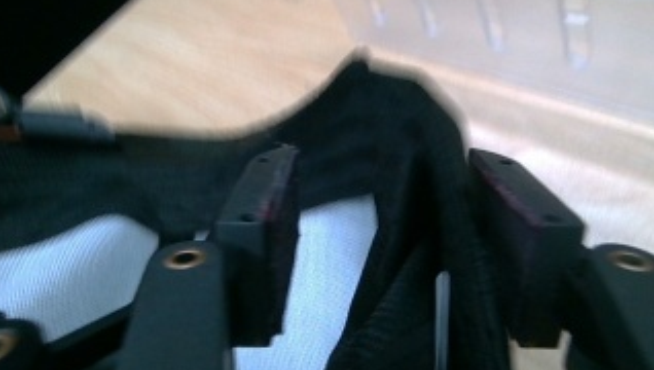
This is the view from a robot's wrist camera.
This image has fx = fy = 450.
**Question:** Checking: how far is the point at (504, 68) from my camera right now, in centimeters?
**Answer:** ~22.2 cm.

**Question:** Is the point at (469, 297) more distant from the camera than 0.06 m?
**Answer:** Yes.

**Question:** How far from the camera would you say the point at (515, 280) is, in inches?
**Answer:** ~3.1 in.

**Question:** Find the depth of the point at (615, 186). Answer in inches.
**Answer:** ~7.1 in.

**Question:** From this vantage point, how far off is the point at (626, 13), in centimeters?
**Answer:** ~15.4 cm.

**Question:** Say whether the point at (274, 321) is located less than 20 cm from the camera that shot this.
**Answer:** Yes.

